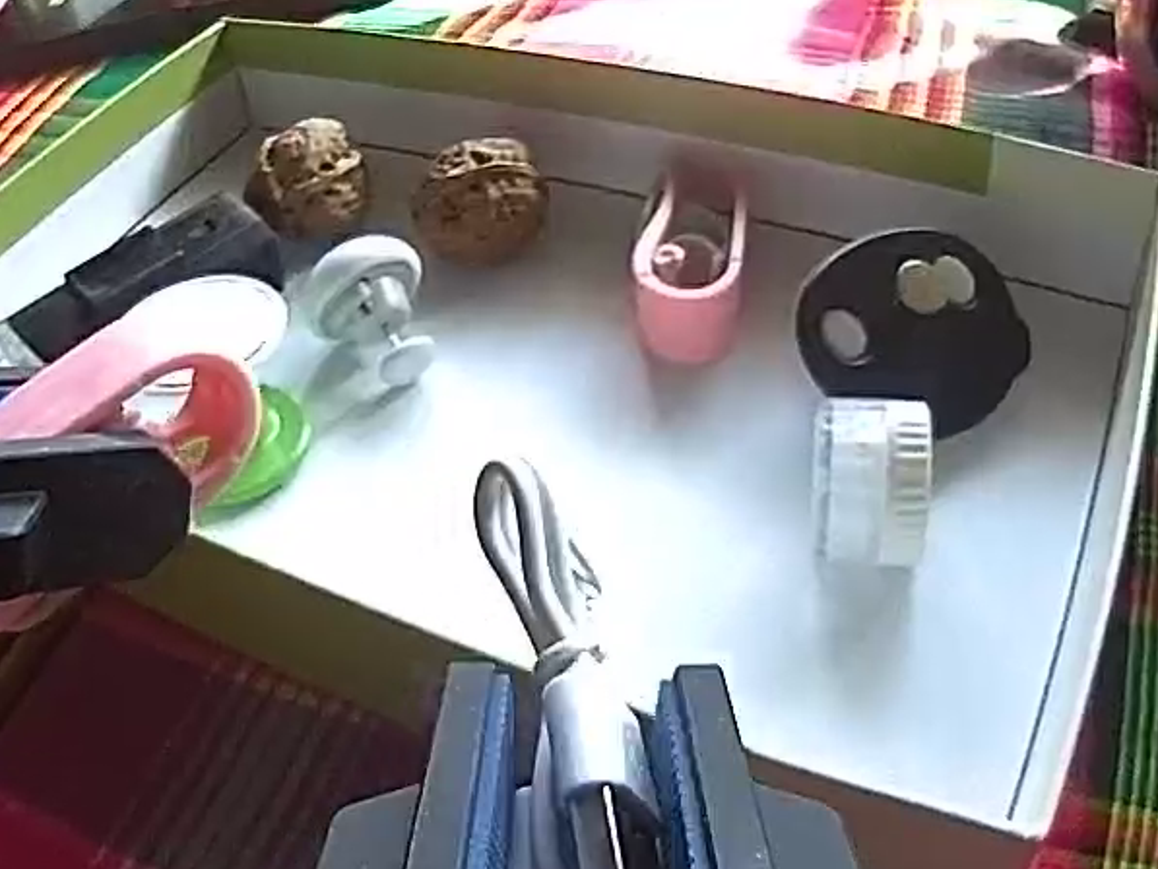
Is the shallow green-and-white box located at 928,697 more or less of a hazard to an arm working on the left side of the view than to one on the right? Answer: less
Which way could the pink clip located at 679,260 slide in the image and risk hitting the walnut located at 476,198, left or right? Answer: left
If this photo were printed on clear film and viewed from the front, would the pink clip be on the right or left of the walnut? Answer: right
